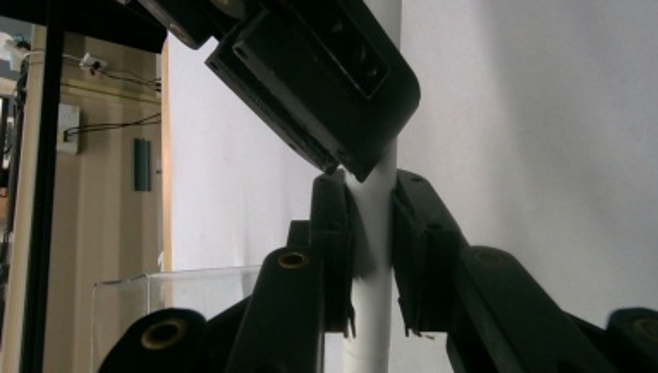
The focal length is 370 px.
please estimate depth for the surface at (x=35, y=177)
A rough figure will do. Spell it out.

Thirty-seven inches.

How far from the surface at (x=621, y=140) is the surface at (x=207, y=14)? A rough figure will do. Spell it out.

Five inches.

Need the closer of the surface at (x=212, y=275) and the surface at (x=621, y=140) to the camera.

The surface at (x=621, y=140).

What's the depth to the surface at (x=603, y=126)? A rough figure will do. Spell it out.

Five inches.

